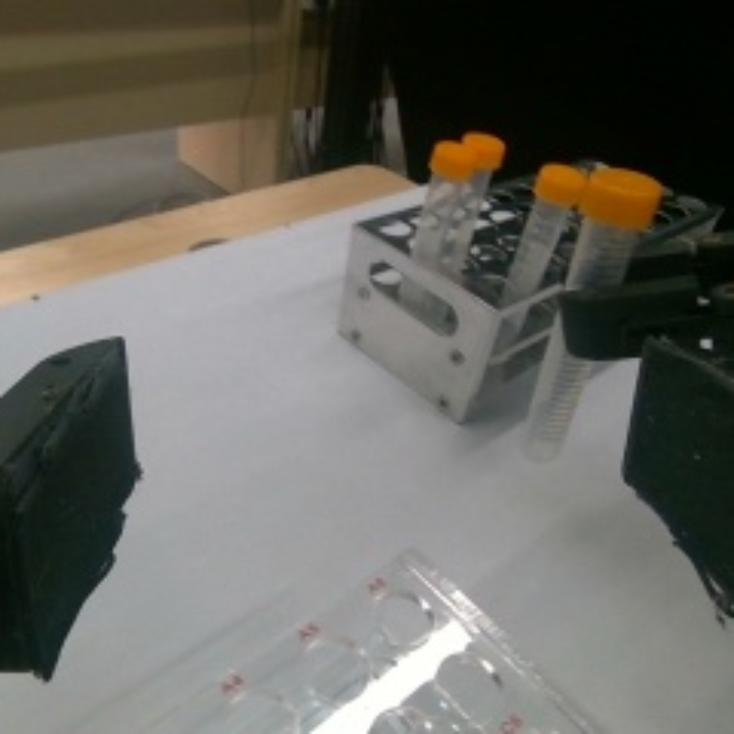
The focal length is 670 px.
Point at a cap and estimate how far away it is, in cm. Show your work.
Location: (625, 194)
Edge pixels: (588, 186), (654, 209)
Span in the image = √((654 - 588)² + (209 - 186)²) = 70 px
Physical span ≈ 2.0 cm
Distance from the camera = focal length · physical span / span in the image = 670 · 2.0 / 70 = 19.1 cm
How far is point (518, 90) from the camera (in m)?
1.24
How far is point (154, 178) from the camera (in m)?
2.25
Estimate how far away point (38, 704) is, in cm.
22.1
